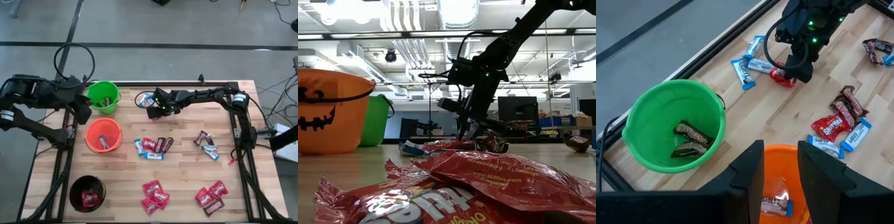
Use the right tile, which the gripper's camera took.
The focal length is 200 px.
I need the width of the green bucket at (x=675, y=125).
16.7 cm
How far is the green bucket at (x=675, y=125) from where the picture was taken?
45.2 cm
